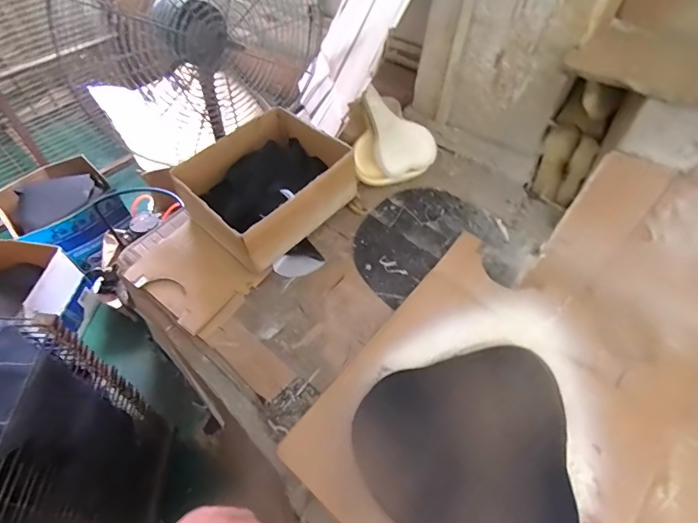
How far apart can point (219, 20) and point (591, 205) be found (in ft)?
3.046

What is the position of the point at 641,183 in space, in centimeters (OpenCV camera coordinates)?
(55.5, -14.9, 83.5)

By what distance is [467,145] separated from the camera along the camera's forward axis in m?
1.112

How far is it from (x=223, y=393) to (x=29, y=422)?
0.331 meters

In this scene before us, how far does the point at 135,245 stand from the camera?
1.004 meters

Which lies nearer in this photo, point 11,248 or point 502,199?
point 502,199

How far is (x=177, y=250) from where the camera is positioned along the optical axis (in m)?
0.921

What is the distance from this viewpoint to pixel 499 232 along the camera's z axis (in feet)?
3.252

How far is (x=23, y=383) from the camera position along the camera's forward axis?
27.73 inches

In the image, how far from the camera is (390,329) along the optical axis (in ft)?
2.720

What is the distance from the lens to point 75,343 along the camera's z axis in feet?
2.735

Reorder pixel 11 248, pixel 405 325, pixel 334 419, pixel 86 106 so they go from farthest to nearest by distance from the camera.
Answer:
1. pixel 86 106
2. pixel 11 248
3. pixel 405 325
4. pixel 334 419

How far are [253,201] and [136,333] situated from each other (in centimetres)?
112.4

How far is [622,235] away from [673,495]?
1.532ft

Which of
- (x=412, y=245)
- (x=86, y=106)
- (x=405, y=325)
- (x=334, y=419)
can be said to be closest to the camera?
(x=334, y=419)

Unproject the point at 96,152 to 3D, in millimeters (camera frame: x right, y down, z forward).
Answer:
(-1520, -655, 2390)

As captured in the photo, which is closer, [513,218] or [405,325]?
[405,325]

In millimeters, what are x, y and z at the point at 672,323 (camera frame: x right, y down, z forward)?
(649, 125, 885)

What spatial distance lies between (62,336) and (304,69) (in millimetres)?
1006

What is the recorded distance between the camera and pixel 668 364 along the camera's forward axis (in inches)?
30.92

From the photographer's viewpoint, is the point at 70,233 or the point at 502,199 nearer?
the point at 502,199

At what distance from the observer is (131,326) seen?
1.717 meters

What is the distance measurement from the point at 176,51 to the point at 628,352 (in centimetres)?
112.9
